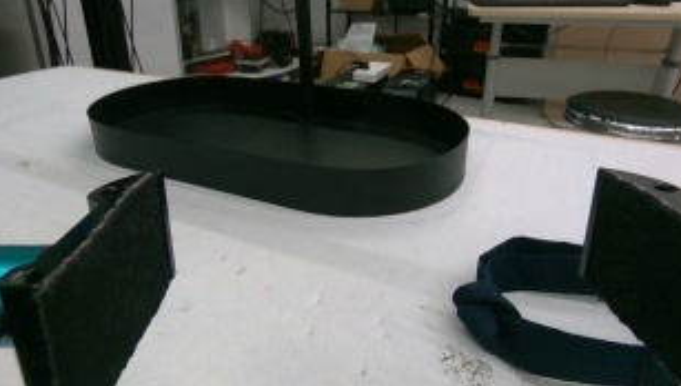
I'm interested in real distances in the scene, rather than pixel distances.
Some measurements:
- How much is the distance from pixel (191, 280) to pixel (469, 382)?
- about 12.5 cm
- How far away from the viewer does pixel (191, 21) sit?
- about 316.0 cm
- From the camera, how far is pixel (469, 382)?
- about 16.9 cm
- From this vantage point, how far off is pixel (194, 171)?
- about 30.0 cm
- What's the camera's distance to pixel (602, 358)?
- about 15.9 cm
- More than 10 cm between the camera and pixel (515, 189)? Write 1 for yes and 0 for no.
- 1
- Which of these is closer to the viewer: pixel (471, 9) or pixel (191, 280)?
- pixel (191, 280)
